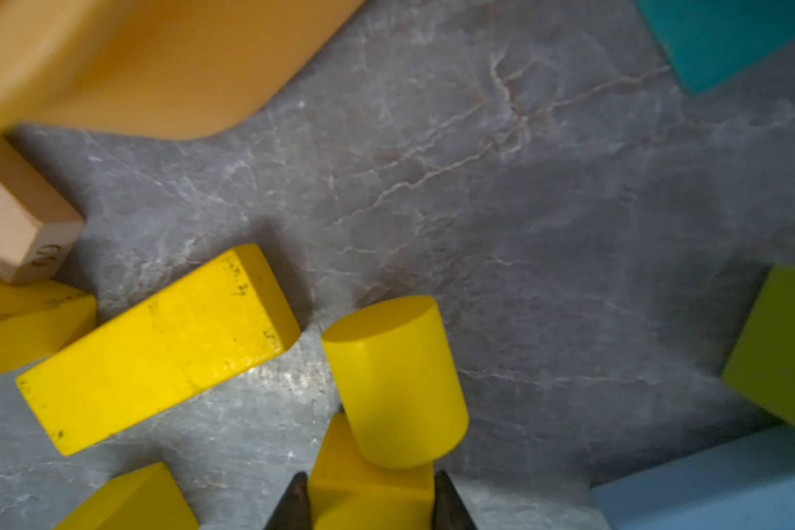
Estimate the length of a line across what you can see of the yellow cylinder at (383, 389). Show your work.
True size ≈ 2.7 cm
Edge pixels: (342, 402), (454, 367)
Size in pixels = √((454 − 342)² + (402 − 367)²) = 117 px
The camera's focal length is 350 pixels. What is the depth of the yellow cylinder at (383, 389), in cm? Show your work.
Distance from the camera = focal length × true size ÷ size in pixels = 350 × 2.7 ÷ 117 = 8.1 cm
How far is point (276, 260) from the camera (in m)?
0.104
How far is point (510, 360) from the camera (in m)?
0.100
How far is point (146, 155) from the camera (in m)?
0.103
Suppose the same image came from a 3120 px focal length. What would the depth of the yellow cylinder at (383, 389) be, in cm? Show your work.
Distance from the camera = focal length × true size ÷ size in pixels = 3120 × 2.7 ÷ 117 = 72.0 cm
